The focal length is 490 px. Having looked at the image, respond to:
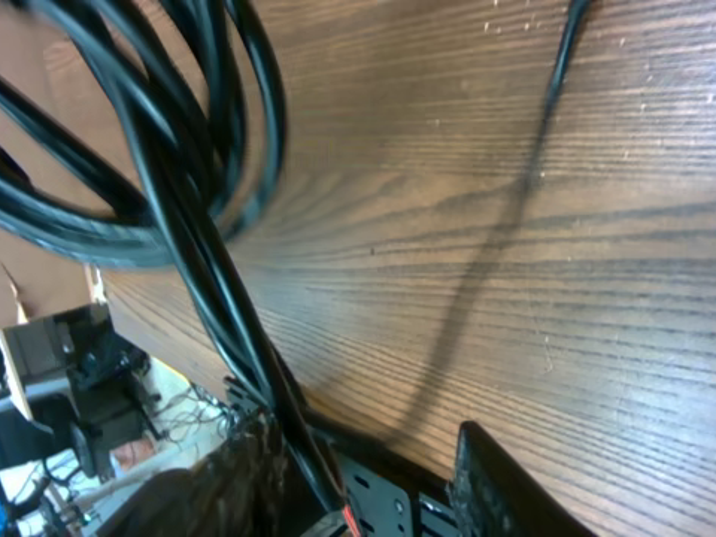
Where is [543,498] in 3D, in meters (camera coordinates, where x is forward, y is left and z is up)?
(0.063, -0.025, -0.031)

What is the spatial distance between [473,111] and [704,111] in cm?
9.8

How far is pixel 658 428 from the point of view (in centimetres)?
21.4

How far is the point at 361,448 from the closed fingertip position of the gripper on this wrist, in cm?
29.1

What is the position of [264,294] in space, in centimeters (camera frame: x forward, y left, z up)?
(42.7, 8.1, -2.3)

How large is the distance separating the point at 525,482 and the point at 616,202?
16.9 centimetres

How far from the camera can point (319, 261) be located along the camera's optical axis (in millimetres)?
357

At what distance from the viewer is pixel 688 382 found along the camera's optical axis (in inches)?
7.88

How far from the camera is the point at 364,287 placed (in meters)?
0.33

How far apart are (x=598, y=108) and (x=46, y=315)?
80.7 centimetres

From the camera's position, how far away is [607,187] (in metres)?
0.20

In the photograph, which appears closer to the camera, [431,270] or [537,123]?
[537,123]

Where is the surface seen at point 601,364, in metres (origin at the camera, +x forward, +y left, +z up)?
(0.226, -0.116, -0.046)

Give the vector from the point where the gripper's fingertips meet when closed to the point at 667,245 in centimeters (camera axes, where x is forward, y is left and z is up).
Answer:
(9.7, -12.3, 4.4)

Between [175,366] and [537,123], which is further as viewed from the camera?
[175,366]

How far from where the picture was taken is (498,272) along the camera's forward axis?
0.25m

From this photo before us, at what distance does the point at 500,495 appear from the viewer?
6.4cm

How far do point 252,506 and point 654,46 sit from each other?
20.3 cm

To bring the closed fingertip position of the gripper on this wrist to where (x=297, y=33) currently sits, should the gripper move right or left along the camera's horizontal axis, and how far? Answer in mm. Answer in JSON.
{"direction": "left", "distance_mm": 41}

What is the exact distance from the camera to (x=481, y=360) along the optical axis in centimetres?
27.6

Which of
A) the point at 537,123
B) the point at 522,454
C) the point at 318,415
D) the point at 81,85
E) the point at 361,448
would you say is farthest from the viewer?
the point at 81,85

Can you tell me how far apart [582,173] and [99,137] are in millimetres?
591

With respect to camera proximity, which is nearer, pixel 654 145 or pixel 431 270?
pixel 654 145

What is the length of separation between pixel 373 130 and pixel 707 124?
0.17m

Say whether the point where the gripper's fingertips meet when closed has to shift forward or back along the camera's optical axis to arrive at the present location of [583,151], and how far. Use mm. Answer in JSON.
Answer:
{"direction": "forward", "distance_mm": 110}

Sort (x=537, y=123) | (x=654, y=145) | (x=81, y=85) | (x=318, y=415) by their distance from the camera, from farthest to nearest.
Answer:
(x=81, y=85), (x=318, y=415), (x=537, y=123), (x=654, y=145)

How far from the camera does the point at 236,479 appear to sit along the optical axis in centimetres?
6.9
